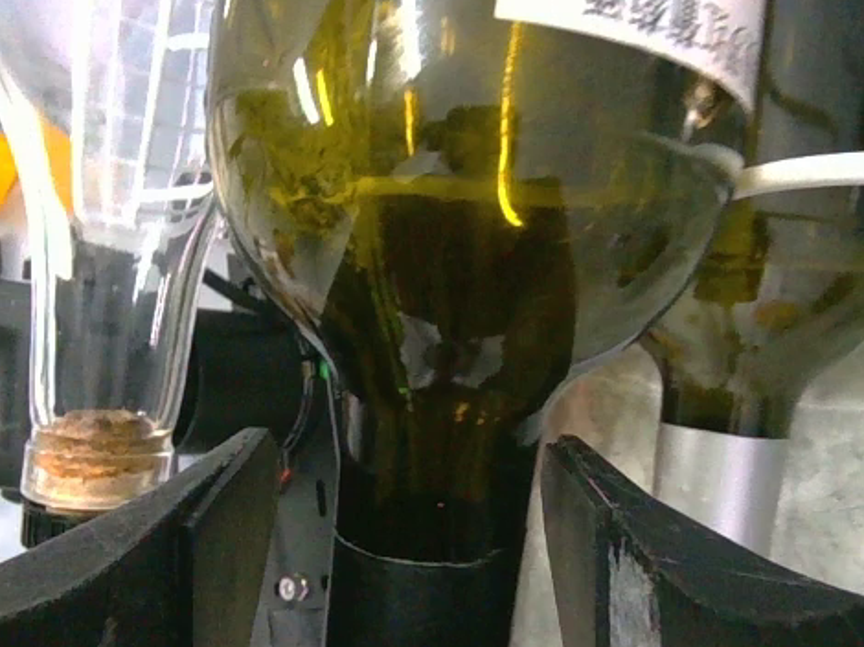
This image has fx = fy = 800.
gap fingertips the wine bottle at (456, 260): 0.063 m.
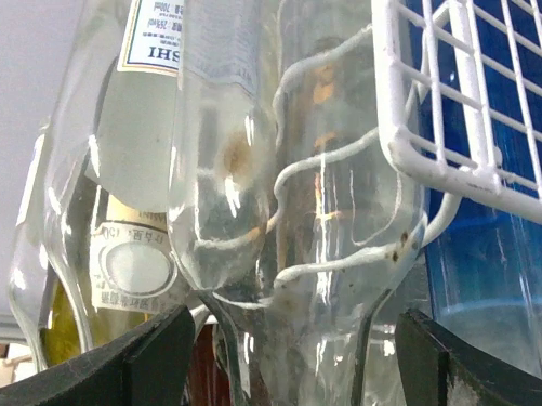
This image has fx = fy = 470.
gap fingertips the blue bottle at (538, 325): 0.071 m.
